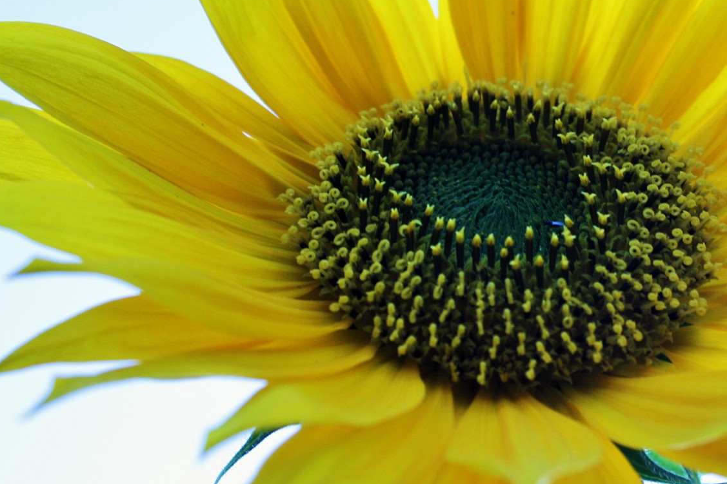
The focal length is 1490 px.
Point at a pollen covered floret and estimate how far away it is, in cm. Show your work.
Pixel: (508, 232)
Edges: (289, 213), (709, 247)
Apparent span = √((709 - 289)² + (247 - 213)²) = 421 px
Physical span ≈ 7.4 cm
Depth = focal length × physical span / apparent span = 1490 × 7.4 / 421 = 26.2 cm
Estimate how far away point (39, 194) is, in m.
0.193
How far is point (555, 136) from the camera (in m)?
0.290
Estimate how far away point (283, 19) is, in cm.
27.7
